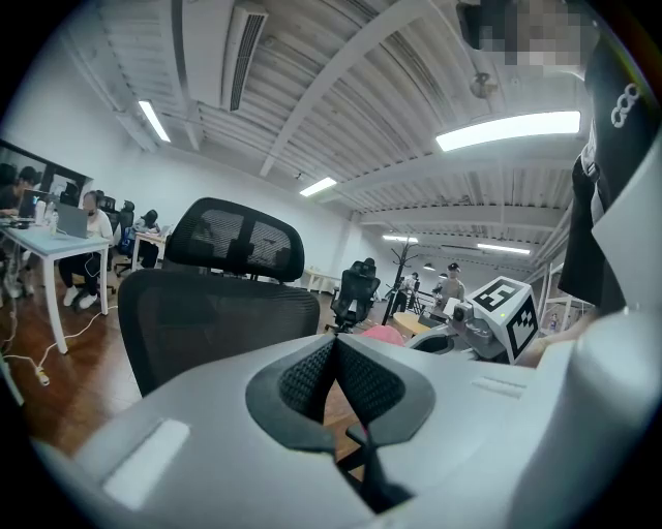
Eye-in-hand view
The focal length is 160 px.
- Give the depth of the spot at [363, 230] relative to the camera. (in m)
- 4.819m
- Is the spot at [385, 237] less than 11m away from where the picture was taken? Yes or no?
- yes
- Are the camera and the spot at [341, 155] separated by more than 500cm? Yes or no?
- no
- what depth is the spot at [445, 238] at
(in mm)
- 4160mm
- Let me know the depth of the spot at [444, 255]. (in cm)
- 458.1cm
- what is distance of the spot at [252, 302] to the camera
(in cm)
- 34.7cm
